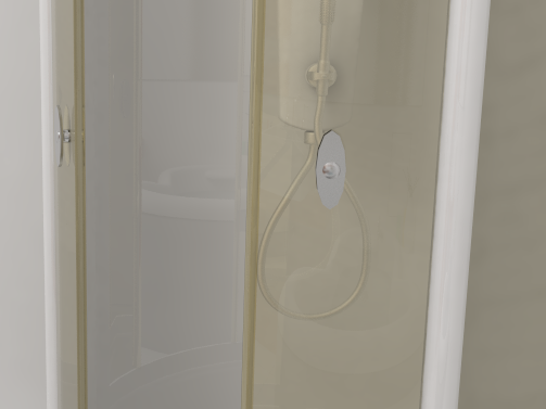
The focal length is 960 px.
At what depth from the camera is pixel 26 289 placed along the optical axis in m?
2.28

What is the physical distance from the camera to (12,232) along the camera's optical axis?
226cm

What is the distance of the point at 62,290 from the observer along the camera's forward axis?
1790mm

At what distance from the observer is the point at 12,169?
223cm

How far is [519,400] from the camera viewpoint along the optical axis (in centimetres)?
144

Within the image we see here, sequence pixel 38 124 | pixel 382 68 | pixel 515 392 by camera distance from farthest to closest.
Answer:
pixel 38 124 > pixel 515 392 > pixel 382 68

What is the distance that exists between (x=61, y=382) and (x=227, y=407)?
59 centimetres

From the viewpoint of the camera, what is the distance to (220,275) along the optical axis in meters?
2.27

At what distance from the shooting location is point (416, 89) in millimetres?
1338

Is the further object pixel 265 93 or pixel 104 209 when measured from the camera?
pixel 104 209

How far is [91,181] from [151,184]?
0.45 ft

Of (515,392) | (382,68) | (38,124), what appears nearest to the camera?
(382,68)

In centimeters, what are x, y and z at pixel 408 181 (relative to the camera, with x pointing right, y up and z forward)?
(19, 3, 136)

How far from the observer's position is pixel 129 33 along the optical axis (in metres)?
2.17

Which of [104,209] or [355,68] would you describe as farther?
[104,209]

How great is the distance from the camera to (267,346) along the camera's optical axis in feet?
4.68

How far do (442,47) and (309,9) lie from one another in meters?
0.18

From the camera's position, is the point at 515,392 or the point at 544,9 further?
the point at 515,392

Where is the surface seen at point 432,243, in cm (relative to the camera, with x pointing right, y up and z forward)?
(22, -6, 138)

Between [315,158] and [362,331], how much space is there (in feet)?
0.85

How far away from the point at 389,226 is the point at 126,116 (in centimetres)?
99

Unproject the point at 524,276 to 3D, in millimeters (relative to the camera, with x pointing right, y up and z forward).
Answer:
(355, -103, 1401)

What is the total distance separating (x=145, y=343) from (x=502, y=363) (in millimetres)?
1088
